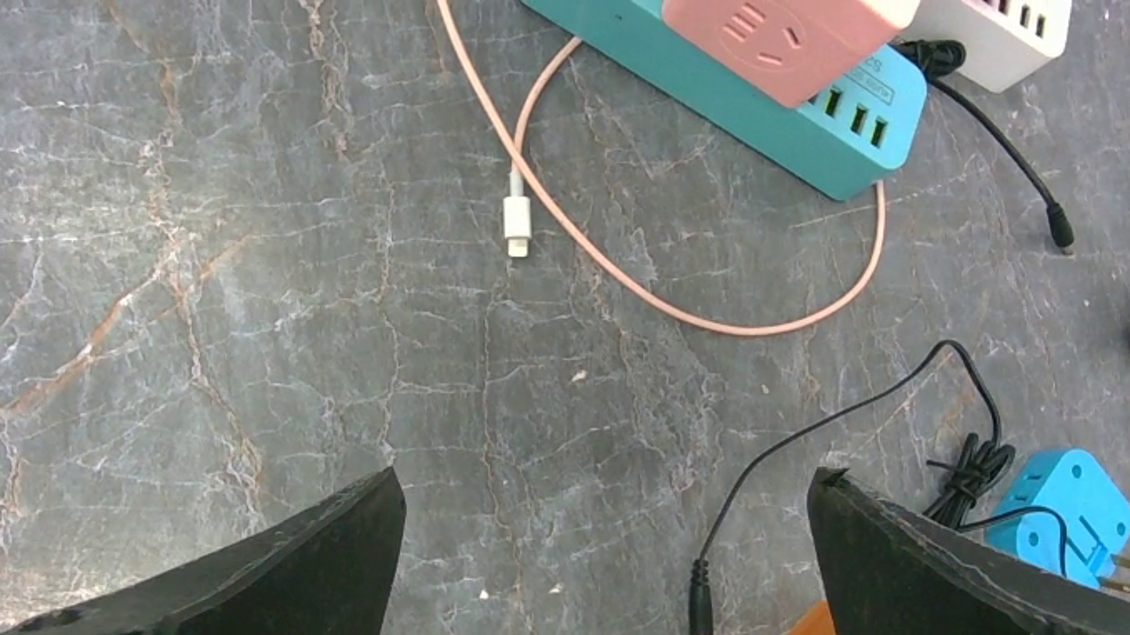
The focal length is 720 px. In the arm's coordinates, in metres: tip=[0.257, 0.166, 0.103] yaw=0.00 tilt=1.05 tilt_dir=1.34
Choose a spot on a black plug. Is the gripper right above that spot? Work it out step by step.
Black plug: at (700, 592)
Spot straight below the gripper: (498, 486)
Offset right in the picture ≈ 0.071 m
Offset up in the picture ≈ -0.038 m
Picture right, in the arm's axes = (cos(yaw), sin(yaw)) = (cos(0.00), sin(0.00)) = (1.000, 0.000)
Picture up, in the arm's axes = (-sin(yaw), cos(yaw)) = (0.000, 1.000)
Move = offset right * picture right + offset up * picture up = 0.071 * (1.000, 0.000) + (-0.038) * (0.000, 1.000) = (0.071, -0.038) m
Goal = tip + move = (0.257, 0.166) + (0.071, -0.038) = (0.328, 0.128) m
Distance to move = sqrt(0.071^2 + (-0.038)^2) = 0.081 m
Lined up (within 0.02 m)? 0.081 >= 0.02, so no
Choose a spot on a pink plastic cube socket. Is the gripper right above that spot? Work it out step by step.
Pink plastic cube socket: at (789, 42)
Spot straight below the gripper: (498, 486)
Offset right in the picture ≈ 0.074 m
Offset up in the picture ≈ 0.136 m
Picture right, in the arm's axes = (cos(yaw), sin(yaw)) = (cos(0.00), sin(0.00)) = (1.000, 0.000)
Picture up, in the arm's axes = (-sin(yaw), cos(yaw)) = (0.000, 1.000)
Move = offset right * picture right + offset up * picture up = 0.074 * (1.000, 0.000) + 0.136 * (0.000, 1.000) = (0.074, 0.136) m
Goal = tip + move = (0.257, 0.166) + (0.074, 0.136) = (0.331, 0.302) m
Distance to move = sqrt(0.074^2 + 0.136^2) = 0.155 m
Lined up (within 0.02 m)? 0.155 >= 0.02, so no
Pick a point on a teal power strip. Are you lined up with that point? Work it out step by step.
Teal power strip: at (837, 140)
Spot straight below the gripper: (498, 486)
Offset right in the picture ≈ 0.116 m
Offset up in the picture ≈ 0.125 m
Picture right, in the arm's axes = (cos(yaw), sin(yaw)) = (cos(0.00), sin(0.00)) = (1.000, 0.000)
Picture up, in the arm's axes = (-sin(yaw), cos(yaw)) = (0.000, 1.000)
Move = offset right * picture right + offset up * picture up = 0.116 * (1.000, 0.000) + 0.125 * (0.000, 1.000) = (0.116, 0.125) m
Goal = tip + move = (0.257, 0.166) + (0.116, 0.125) = (0.373, 0.291) m
Distance to move = sqrt(0.116^2 + 0.125^2) = 0.171 m
Lined up (within 0.02 m)? 0.171 >= 0.02, so no
